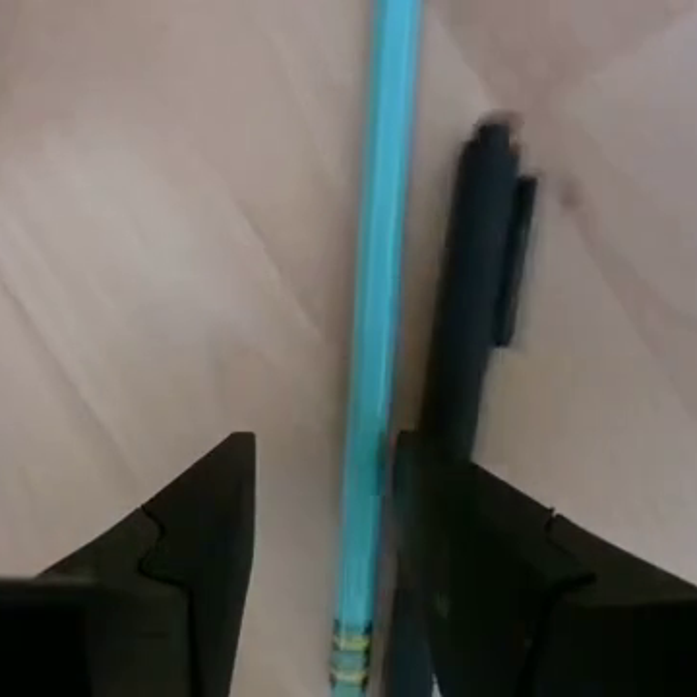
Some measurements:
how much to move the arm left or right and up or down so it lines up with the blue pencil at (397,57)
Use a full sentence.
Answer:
You point straight at the blue pencil at (397,57) after moving 0.011 m to the right and 0.066 m up.
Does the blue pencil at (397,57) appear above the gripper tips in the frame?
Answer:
Yes.
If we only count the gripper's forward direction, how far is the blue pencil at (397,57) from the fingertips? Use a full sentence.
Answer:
Moving straight along its axis, the tool tip reaches the level of the blue pencil at (397,57) after 0.017 m.
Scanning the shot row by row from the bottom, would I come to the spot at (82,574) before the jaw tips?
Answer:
Yes.
